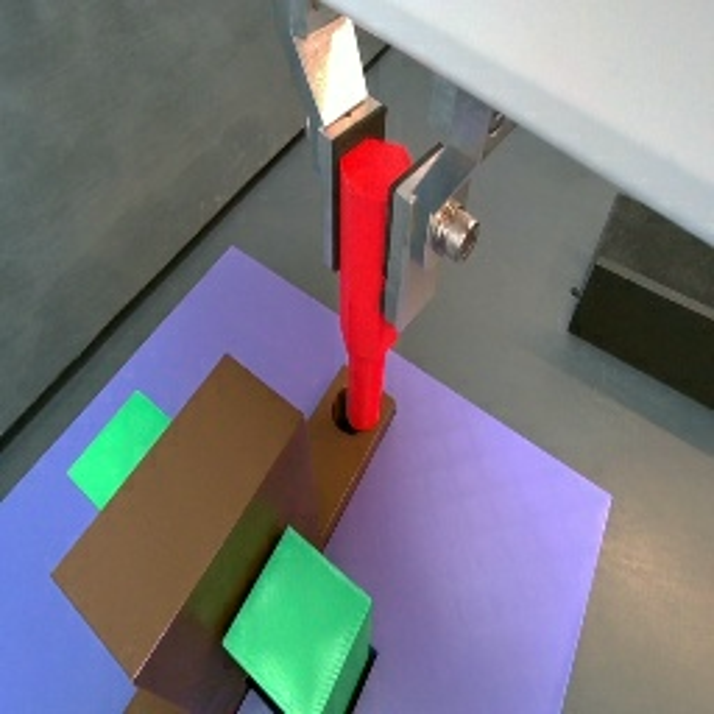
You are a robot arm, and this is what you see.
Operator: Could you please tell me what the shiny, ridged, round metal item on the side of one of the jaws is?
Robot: It looks like the head of a metal screw or bolt.
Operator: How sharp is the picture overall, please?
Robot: Fairly clear, slightly soft
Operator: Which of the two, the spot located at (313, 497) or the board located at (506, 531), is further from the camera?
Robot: It's the board.
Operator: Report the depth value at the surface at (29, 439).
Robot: The camera is 27.4 cm from the surface at (29, 439).
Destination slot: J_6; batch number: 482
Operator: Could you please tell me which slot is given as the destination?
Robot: The destination slot is J_6.
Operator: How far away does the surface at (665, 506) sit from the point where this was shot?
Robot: Its depth is about 24.5 cm.
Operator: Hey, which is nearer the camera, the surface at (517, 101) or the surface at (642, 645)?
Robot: I'd say the surface at (517, 101).
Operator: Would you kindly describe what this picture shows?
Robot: A gripper holds a red peg-like piece above a brown part with a hole, with a larger brown block and green blocks nearby on a purple-blue surface.
